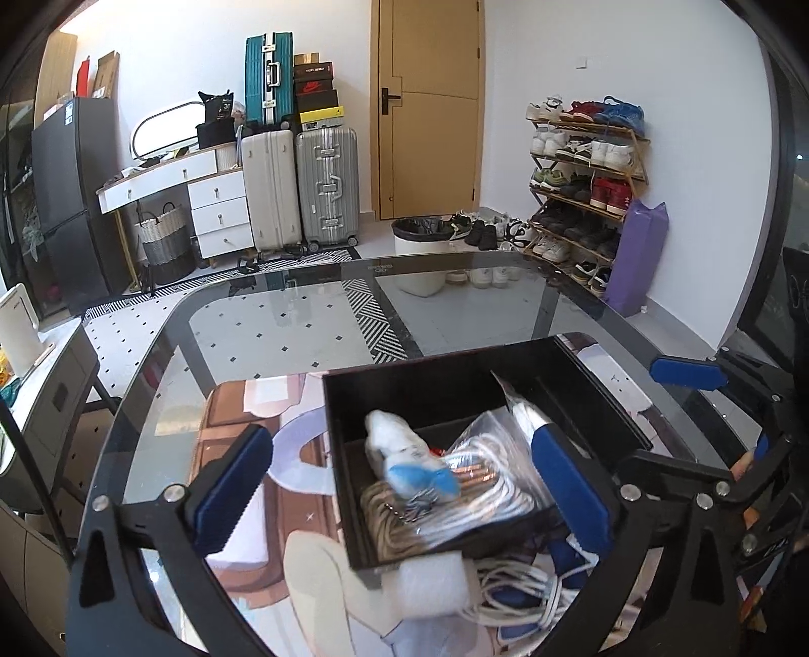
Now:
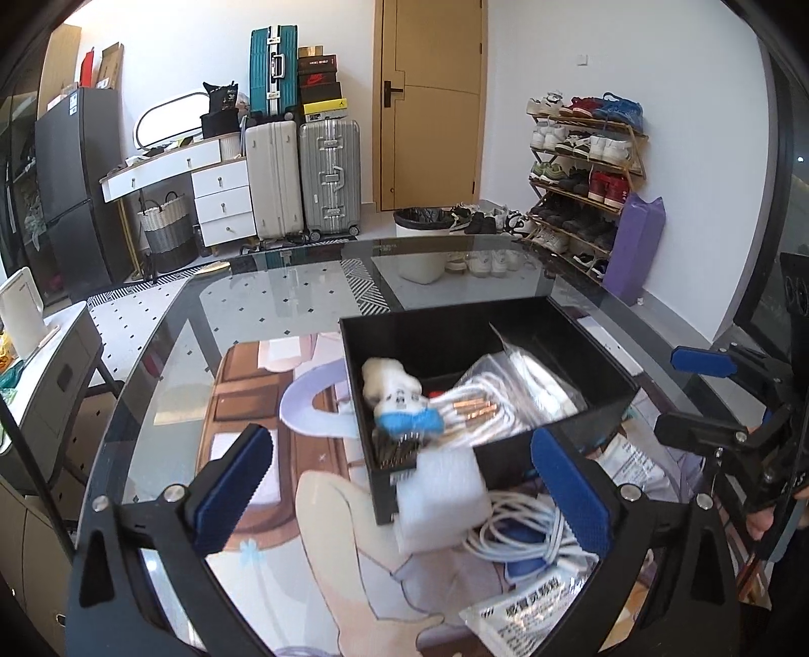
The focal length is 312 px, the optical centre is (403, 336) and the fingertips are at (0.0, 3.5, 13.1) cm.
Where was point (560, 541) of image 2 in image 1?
[556, 608]
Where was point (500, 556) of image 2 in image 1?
[494, 622]
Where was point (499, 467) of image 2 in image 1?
[495, 539]
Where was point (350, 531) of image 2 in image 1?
[339, 595]
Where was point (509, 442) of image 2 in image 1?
[506, 521]
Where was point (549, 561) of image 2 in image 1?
[544, 626]
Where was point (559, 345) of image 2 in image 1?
[565, 390]
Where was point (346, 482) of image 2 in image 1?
[335, 544]
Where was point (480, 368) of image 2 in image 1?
[479, 428]
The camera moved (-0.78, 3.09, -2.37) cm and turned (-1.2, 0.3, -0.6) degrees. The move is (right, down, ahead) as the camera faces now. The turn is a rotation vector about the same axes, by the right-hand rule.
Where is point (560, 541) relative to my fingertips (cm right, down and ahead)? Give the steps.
Match in image 1: (556, 608)
Lens distortion: too large to triangulate
Estimated depth ≈ 13.4 cm
Right of the camera ≈ 9.1 cm
Down from the camera ≈ 11.9 cm
From the fingertips = (right, down, depth) - fingertips = (9.1, 11.9, 13.4) - (0.0, 3.5, 13.1) = (9.1, 8.4, 0.3) cm
Between the fingers? no
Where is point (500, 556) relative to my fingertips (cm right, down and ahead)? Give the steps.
Match in image 1: (494, 622)
Lens distortion: too large to triangulate
Estimated depth ≈ 13.8 cm
Right of the camera ≈ 5.5 cm
Down from the camera ≈ 12.5 cm
From the fingertips = (right, down, depth) - fingertips = (5.5, 12.5, 13.8) - (0.0, 3.5, 13.1) = (5.5, 9.0, 0.7) cm
Between the fingers? no
